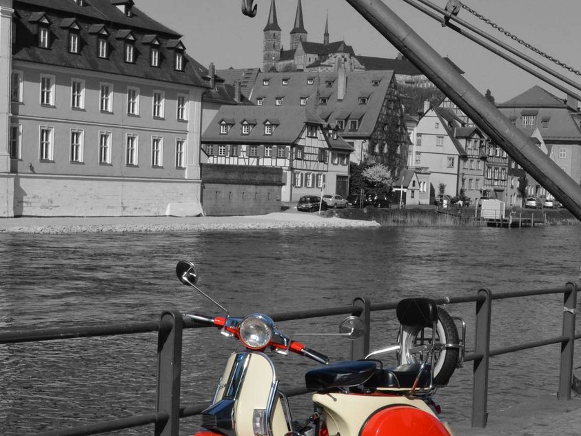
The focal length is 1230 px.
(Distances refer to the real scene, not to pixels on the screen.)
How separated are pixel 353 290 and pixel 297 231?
4248cm

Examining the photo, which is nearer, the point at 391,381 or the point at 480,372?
the point at 391,381

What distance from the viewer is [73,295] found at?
100.0 ft

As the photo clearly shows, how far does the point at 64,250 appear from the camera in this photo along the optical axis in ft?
161

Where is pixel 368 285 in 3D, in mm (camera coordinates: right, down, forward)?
(2331, 2031, 36790)

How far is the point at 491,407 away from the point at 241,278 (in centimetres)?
2395

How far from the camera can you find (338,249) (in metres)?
57.8

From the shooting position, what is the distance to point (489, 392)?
16.2 meters

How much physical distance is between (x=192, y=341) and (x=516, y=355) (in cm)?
544

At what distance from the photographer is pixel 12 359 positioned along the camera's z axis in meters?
18.0

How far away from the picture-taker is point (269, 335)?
18.6 feet

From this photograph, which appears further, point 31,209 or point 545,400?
point 31,209

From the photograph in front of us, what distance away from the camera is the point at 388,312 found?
2746 centimetres

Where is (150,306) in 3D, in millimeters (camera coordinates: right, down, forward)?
(-3240, 2055, 28682)

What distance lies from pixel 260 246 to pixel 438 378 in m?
50.7

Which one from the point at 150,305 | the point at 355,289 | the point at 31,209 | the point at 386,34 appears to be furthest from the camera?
the point at 31,209

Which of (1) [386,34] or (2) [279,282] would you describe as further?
(2) [279,282]

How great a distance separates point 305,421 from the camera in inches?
252

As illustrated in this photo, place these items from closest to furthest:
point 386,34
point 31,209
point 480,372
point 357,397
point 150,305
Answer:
point 357,397 → point 480,372 → point 386,34 → point 150,305 → point 31,209

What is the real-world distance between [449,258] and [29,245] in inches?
720

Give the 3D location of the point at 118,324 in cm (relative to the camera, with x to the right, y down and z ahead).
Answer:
(-85, 53, 617)

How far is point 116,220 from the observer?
75.3 m

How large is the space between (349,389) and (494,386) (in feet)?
35.0
